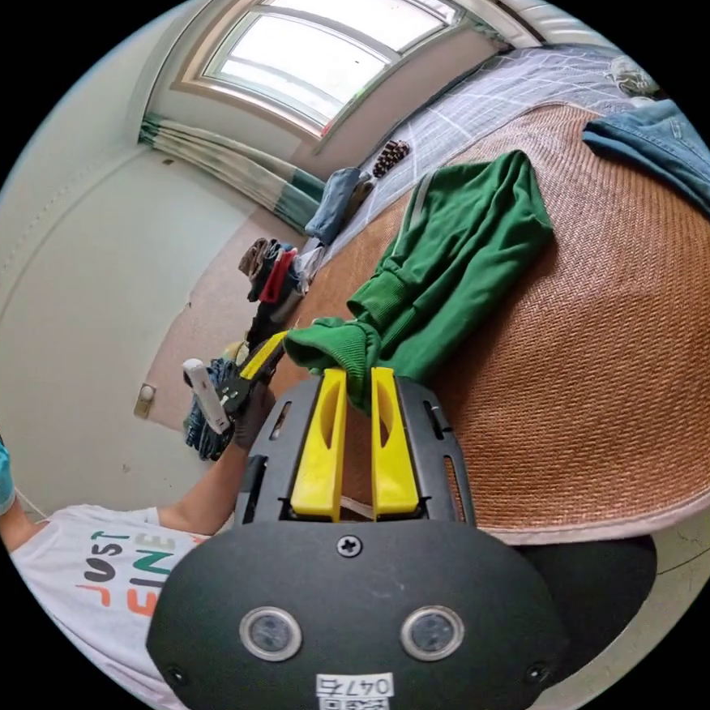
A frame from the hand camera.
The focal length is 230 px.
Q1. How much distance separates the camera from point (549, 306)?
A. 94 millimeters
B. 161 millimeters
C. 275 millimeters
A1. B

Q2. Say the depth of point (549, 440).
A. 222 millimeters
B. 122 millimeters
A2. B

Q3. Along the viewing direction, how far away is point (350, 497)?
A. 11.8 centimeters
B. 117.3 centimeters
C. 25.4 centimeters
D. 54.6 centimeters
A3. C

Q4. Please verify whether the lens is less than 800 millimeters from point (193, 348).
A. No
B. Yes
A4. A

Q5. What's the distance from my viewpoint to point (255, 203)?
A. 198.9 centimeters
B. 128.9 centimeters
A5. A

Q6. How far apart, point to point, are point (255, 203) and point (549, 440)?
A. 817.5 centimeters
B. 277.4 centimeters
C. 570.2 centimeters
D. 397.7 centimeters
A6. B

